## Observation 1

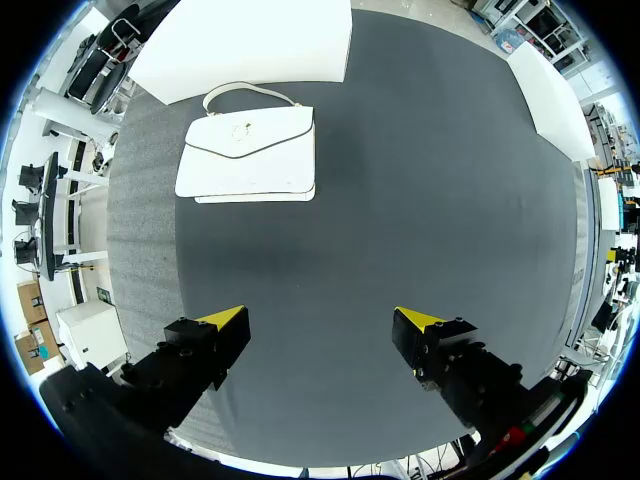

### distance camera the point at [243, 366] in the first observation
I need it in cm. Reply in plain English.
The point at [243, 366] in the first observation sits 32.8 cm from the camera.

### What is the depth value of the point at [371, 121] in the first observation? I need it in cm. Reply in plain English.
The depth of the point at [371, 121] in the first observation is 31.0 cm.

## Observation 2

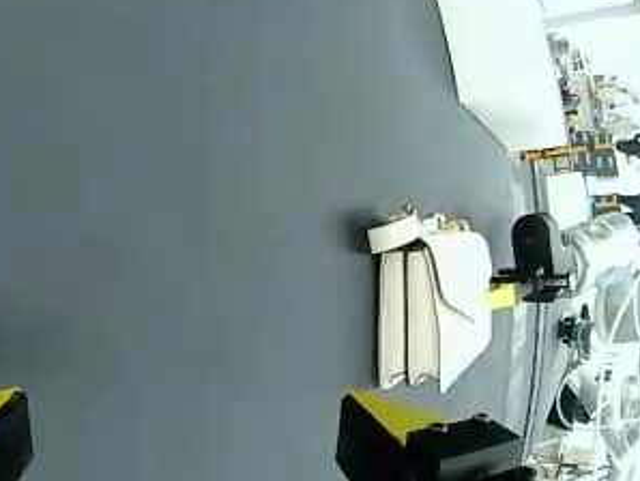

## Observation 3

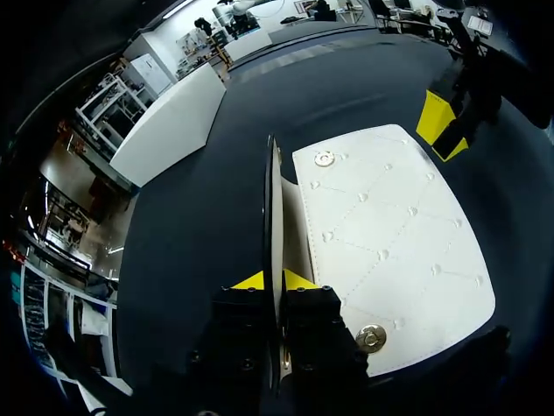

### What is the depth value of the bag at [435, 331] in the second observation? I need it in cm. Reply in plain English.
The camera's distance to the bag at [435, 331] in the second observation comes out to 38.6 cm.

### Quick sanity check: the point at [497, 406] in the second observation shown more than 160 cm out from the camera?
Nope

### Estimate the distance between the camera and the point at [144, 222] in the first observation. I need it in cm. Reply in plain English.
Looking through the camera, the point at [144, 222] in the first observation is about 31.9 cm away.

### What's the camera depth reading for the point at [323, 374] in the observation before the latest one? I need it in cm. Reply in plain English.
The distance between the lens and the point at [323, 374] in the observation before the latest one is 34.0 cm.

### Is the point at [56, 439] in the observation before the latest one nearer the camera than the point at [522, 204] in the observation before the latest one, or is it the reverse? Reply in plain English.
The nearer to the camera, of the point at [56, 439] in the observation before the latest one and the point at [522, 204] in the observation before the latest one, is the point at [56, 439] in the observation before the latest one.

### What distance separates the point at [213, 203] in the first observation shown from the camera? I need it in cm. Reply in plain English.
Relative to the camera, the point at [213, 203] in the first observation shown sits at a depth of 31.7 cm.

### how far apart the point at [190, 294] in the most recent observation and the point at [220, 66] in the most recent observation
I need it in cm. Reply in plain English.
The 3D distance between the point at [190, 294] in the most recent observation and the point at [220, 66] in the most recent observation comes to 526.5 cm.

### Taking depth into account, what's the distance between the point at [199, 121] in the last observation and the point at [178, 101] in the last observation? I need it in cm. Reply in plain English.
The actual distance between the point at [199, 121] in the last observation and the point at [178, 101] in the last observation is close to 8.5 cm.

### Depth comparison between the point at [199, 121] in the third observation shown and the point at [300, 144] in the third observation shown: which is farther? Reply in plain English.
Between the point at [199, 121] in the third observation shown and the point at [300, 144] in the third observation shown, the object deeper in the scene is the point at [199, 121] in the third observation shown.

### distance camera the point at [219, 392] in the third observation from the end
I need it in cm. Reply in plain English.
From the look of it, the point at [219, 392] in the third observation from the end is 33.2 cm from the camera.

